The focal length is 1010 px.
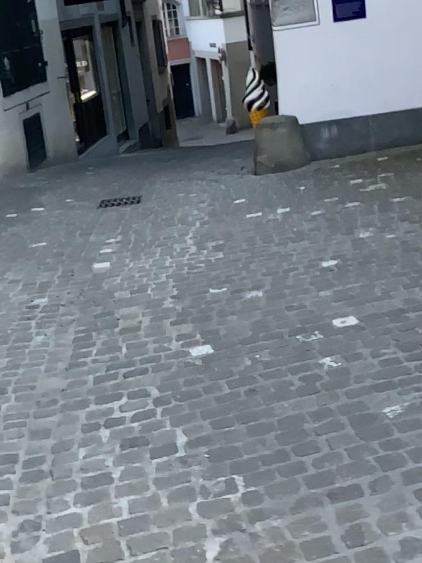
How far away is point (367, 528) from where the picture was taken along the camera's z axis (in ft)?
8.24

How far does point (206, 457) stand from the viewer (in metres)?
3.07

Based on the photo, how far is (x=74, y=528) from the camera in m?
2.77

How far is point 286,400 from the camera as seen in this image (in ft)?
11.1

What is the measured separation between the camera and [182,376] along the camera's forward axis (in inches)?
148

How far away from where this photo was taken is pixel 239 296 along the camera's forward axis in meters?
4.68

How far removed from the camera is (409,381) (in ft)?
11.0
